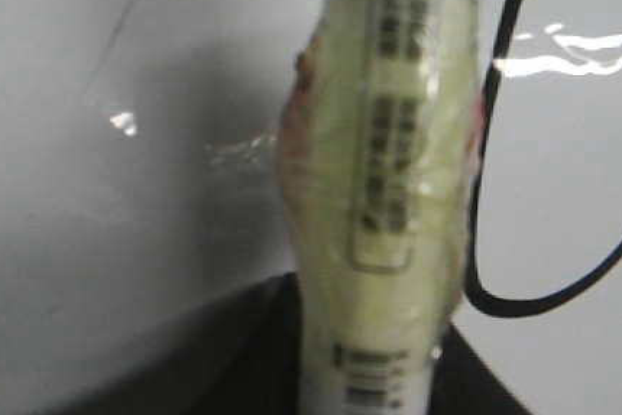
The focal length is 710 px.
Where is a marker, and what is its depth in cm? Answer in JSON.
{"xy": [389, 96], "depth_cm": 6.1}
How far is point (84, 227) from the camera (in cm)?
10.4
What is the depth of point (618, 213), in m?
0.160
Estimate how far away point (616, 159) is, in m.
0.156
